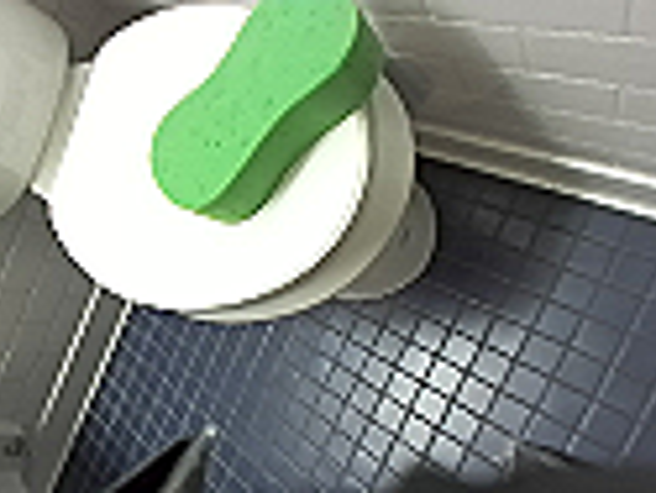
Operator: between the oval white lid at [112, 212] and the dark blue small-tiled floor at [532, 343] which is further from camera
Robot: the dark blue small-tiled floor
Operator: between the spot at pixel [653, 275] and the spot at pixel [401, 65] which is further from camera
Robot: the spot at pixel [653, 275]
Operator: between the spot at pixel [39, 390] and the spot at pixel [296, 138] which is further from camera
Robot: the spot at pixel [39, 390]
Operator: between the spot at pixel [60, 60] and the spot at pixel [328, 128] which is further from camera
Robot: the spot at pixel [60, 60]
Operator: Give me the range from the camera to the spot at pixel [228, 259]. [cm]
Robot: 45.6cm
